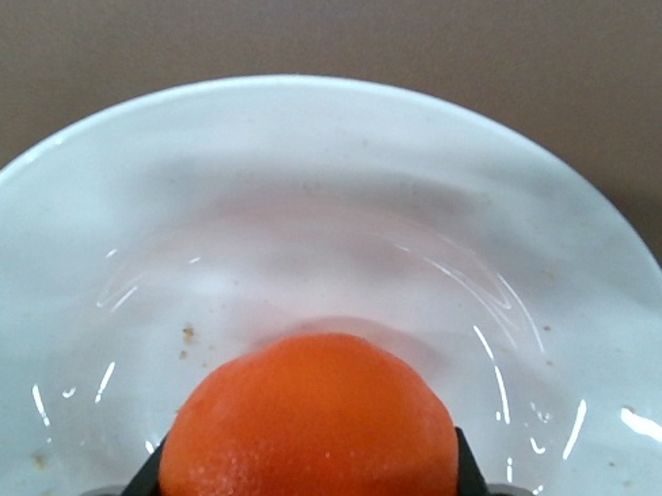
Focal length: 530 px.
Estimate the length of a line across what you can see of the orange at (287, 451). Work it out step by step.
Actual size ≈ 6.9 cm
Edges: (163, 451), (457, 451)
Apparent size = 457 - 163 = 294 px
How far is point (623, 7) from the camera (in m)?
0.14
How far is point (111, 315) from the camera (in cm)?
15.8
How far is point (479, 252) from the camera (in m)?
0.15
